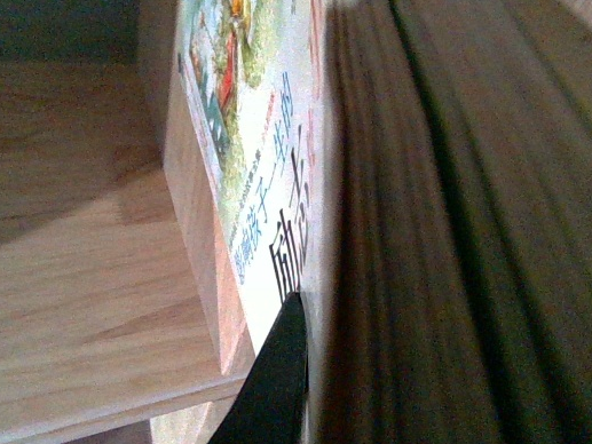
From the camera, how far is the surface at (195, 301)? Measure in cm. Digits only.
27
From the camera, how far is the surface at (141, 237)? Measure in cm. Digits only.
29
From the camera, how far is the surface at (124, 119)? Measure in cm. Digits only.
36
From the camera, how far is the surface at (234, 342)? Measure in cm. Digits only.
22
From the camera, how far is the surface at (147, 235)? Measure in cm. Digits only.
30
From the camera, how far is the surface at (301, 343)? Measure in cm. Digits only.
8
